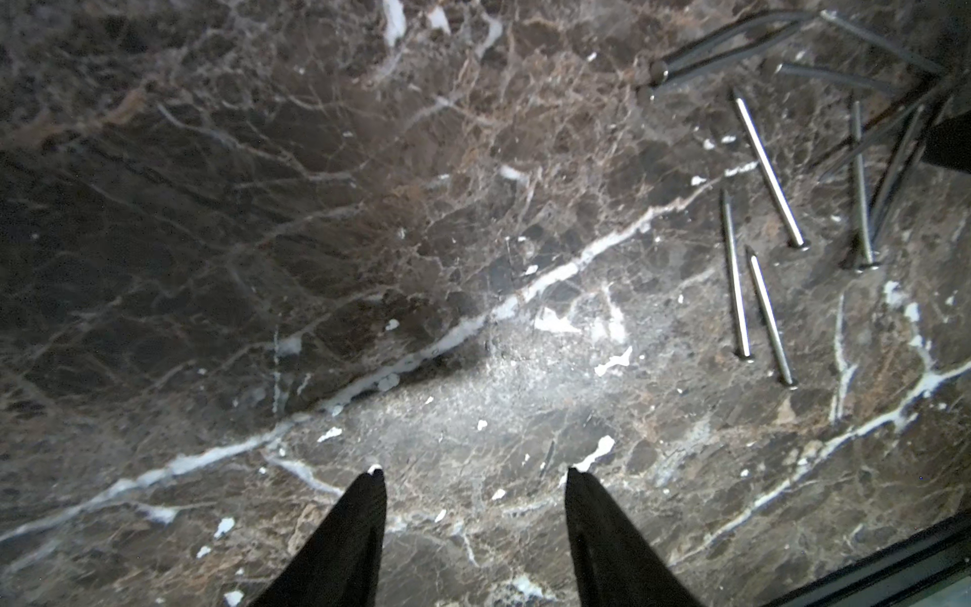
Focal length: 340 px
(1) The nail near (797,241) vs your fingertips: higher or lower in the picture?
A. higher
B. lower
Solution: A
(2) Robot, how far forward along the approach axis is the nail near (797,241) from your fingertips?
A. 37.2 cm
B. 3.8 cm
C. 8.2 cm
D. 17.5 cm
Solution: C
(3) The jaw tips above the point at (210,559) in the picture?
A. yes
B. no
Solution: A
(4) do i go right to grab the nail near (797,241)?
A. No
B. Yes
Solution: B
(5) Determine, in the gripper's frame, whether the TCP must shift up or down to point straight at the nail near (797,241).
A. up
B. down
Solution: A
